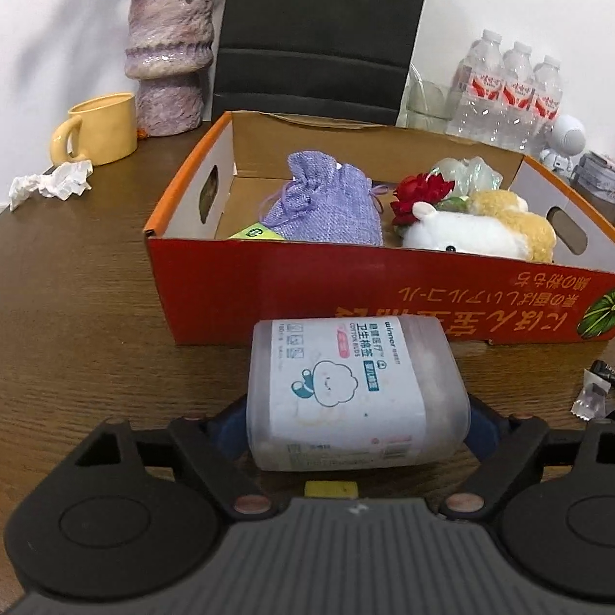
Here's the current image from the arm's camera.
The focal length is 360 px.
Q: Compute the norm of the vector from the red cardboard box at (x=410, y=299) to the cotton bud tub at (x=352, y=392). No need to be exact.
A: 3 inches
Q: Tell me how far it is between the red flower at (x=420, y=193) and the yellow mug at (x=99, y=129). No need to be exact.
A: 15 inches
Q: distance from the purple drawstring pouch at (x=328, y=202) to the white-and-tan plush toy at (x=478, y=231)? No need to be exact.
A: 4 inches
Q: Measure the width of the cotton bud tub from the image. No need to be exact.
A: 3 inches
